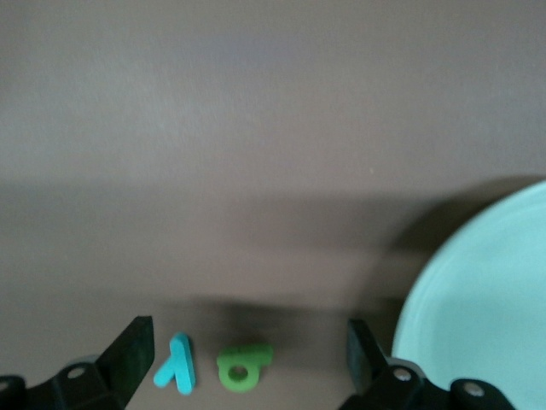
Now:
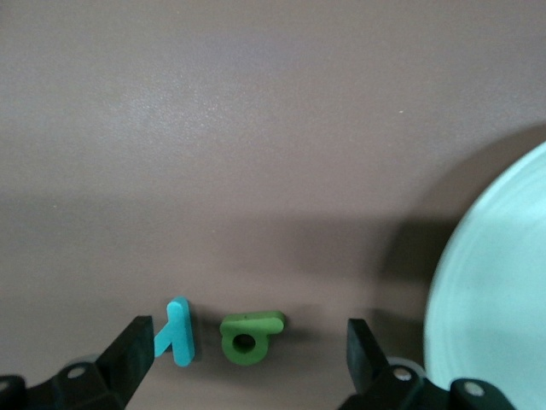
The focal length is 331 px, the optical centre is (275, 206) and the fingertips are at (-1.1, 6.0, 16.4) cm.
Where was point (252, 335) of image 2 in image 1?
[245, 366]
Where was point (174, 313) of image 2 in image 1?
[176, 349]
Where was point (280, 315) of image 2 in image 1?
[269, 346]
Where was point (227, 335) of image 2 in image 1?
[223, 366]
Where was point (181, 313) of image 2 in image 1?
[182, 349]
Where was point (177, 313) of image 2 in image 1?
[179, 349]
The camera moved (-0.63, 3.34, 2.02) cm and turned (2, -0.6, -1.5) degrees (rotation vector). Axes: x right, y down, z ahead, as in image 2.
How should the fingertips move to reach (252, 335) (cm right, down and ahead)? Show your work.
In image 1: (245, 366)
Lens distortion: small
With the camera's turn undone = (245, 366) rotated by (-2, 0.6, 1.5) degrees = (244, 380)
Shift in y = 380 - 335 = 45 px
Pixels from centre = 380 - 206 = 174 px
Depth = (focal length * move down - pixels from centre * move ahead) / shift = (331 * 3.34 - 174 * 2.02) / 45 = (1105.54 - 351.48) / 45 = 754.06 / 45 = 16.8 cm
Right of the camera = (x - centre x) * depth / focal length = (252 - 275) * 16.8 / 331 = -1.2 cm
Down from the camera = (y - centre y) * depth / focal length = (335 - 206) * 16.8 / 331 = 6.5 cm
Offset = (right, down, depth) - fingertips = (-1.2, 6.5, 16.8) - (-1.1, 6.0, 16.4) = (-0.1, 0.5, 0.4) cm
If I closed now, would that point be between the fingertips? yes
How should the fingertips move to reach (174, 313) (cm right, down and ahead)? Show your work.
In image 1: (176, 349)
Lens distortion: small
With the camera's turn undone = (176, 349) rotated by (-2, 0.6, 1.5) degrees = (174, 360)
Shift in y = 360 - 313 = 47 px
Pixels from centre = 360 - 206 = 154 px
Depth = (focal length * move down - pixels from centre * move ahead) / shift = (331 * 3.34 - 154 * 2.02) / 47 = (1105.54 - 311.08) / 47 = 794.46 / 47 = 16.9 cm
Right of the camera = (x - centre x) * depth / focal length = (174 - 275) * 16.9 / 331 = -5.2 cm
Down from the camera = (y - centre y) * depth / focal length = (313 - 206) * 16.9 / 331 = 5.5 cm
Offset = (right, down, depth) - fingertips = (-5.2, 5.5, 16.9) - (-1.1, 6.0, 16.4) = (-4.1, -0.5, 0.5) cm
If I closed now, would that point be between the fingertips? maybe
